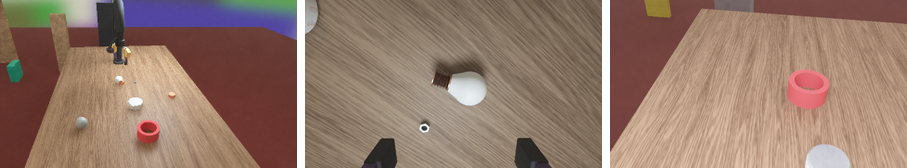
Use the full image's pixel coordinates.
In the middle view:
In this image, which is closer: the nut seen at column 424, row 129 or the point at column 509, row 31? point at column 509, row 31
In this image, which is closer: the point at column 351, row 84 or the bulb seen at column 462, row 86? bulb seen at column 462, row 86
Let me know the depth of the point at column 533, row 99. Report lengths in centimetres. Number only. 27.0
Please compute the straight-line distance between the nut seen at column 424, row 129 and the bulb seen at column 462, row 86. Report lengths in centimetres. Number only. 12.3
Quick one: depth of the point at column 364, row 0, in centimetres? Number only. 22.3
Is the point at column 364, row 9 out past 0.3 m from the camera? No
